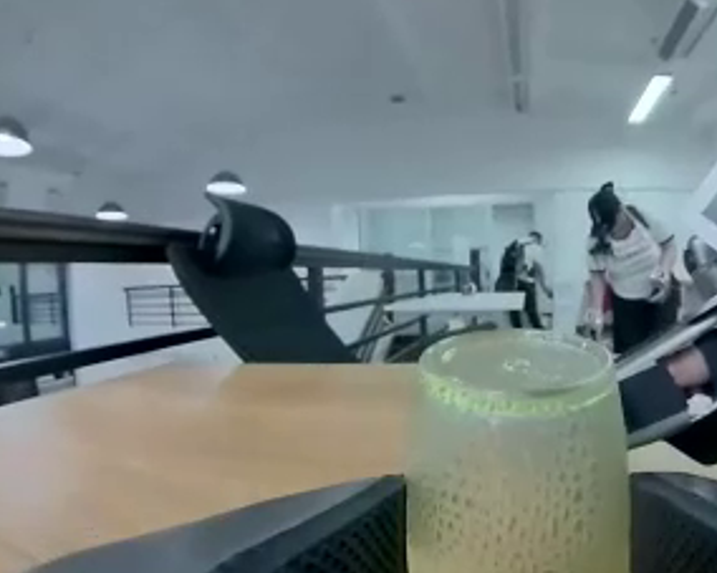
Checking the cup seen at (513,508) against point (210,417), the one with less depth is the cup seen at (513,508).
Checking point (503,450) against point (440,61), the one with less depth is point (503,450).
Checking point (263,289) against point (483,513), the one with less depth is point (483,513).
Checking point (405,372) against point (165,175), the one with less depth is point (405,372).
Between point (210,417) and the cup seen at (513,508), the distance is 15 inches.
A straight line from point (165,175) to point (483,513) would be 263 inches long.
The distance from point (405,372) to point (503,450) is 18 inches.
